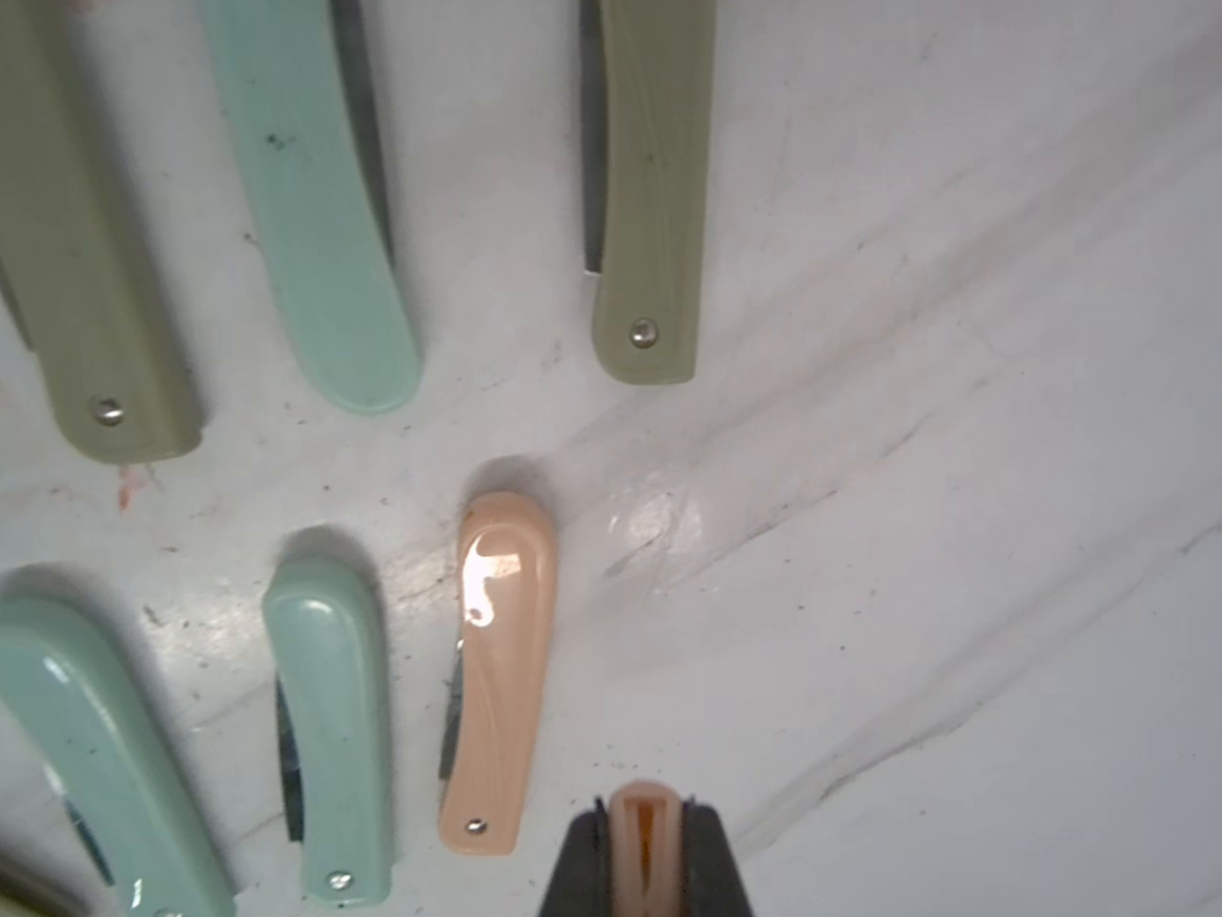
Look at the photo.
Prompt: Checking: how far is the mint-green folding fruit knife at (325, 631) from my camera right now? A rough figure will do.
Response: roughly 15 centimetres

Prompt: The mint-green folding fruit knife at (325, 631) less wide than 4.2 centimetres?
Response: yes

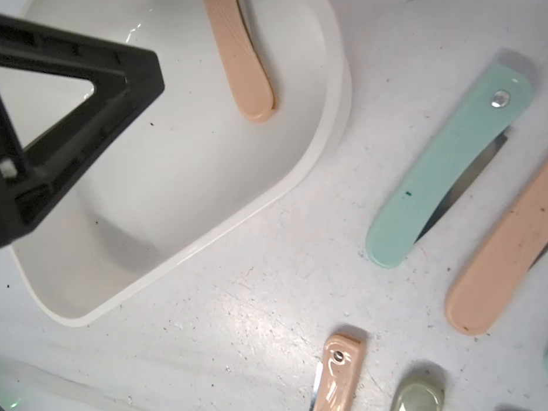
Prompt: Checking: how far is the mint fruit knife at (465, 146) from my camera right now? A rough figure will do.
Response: roughly 18 centimetres

